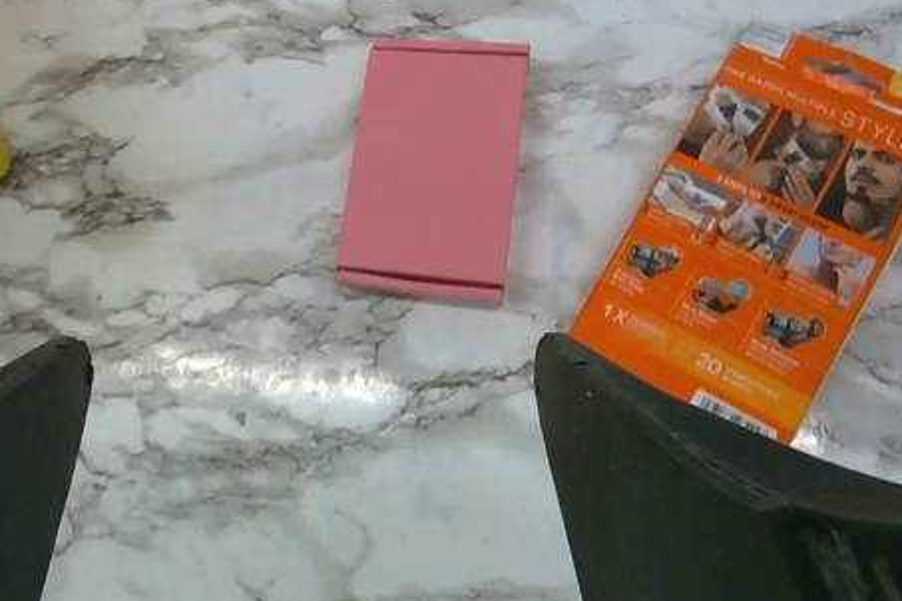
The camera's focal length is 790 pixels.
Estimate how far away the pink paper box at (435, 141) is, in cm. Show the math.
Physical size: about 13.2 cm
Edges: (419, 295), (446, 42)
Apparent size = sqrt((446 - 419)^2 + (295 - 42)^2) = 254 px
Distance from the camera = focal length * physical size / apparent size = 790 * 13.2 / 254 = 41.1 cm
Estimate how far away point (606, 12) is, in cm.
41.1
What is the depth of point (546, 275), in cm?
38.3
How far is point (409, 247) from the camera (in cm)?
37.4
